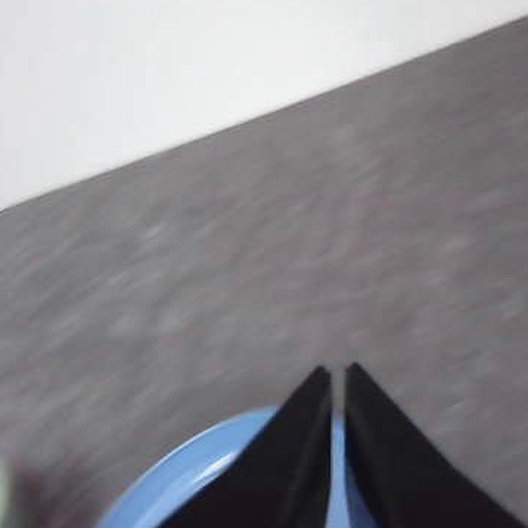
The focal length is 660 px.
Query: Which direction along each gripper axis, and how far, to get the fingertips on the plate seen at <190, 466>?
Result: left by 8.4 centimeters, down by 19.8 centimeters and forward by 20.8 centimeters
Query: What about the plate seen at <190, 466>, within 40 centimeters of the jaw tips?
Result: yes
